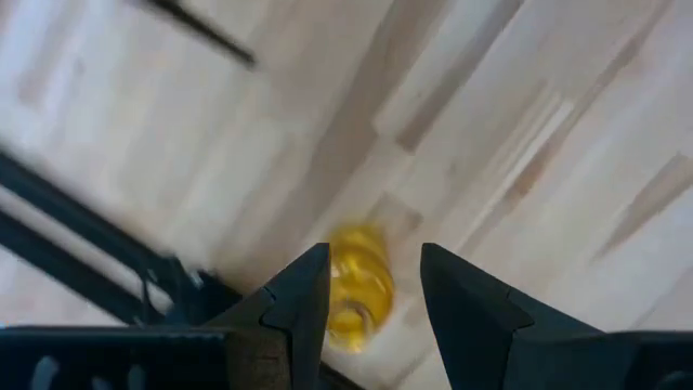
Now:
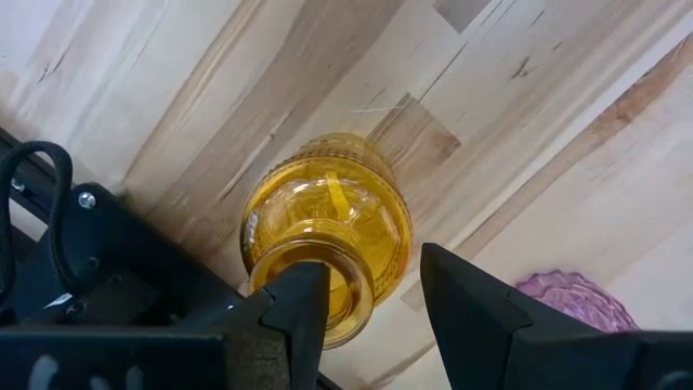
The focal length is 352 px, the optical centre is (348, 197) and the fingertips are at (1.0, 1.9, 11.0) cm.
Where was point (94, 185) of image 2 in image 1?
[198, 269]
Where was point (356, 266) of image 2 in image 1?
[363, 307]
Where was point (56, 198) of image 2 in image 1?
[178, 282]
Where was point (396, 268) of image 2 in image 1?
[386, 309]
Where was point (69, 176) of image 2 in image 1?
[180, 265]
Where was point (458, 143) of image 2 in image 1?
[422, 218]
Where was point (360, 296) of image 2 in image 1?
[366, 323]
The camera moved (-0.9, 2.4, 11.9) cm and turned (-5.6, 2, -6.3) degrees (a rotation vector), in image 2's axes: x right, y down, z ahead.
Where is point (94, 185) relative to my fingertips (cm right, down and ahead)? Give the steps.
Match in image 1: (198, 269)
Lens distortion: small
Corrected for the turn = (198, 269) rotated by (5.6, -2, 6.3) degrees = (180, 217)
Disparity in x = 180 - 94 = 86 px
Pixels from centre = 180 - 348 = -168 px
Depth = (focal length · move right - pixels from centre · move ahead) / disparity = (352 · (-0.9) - (-168) · 11.9) / 86 = (-316.8 - (-1999.2)) / 86 = 1682.4 / 86 = 19.6 cm
Right of the camera ≈ -14.4 cm
Down from the camera ≈ -0.7 cm
From the fingertips = (right, down, depth) - fingertips = (-14.4, -0.7, 19.6) - (1.0, 1.9, 11.0) = (-15.4, -2.6, 8.6) cm
Between the fingers? no
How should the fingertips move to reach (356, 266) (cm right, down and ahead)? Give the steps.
Match in image 1: (363, 307)
Lens distortion: small, but there's too little parallax to triangulate reliably
Estimated depth ≈ 9.8 cm
Right of the camera = (x - centre x) · depth / focal length = (356 - 348) · 9.8 / 352 = 0.2 cm
Down from the camera = (y - centre y) · depth / focal length = (266 - 197) · 9.8 / 352 = 1.9 cm
From the fingertips = (right, down, depth) - fingertips = (0.2, 1.9, 9.8) - (1.0, 1.9, 11.0) = (-0.8, 0.0, -1.2) cm
Between the fingers? yes
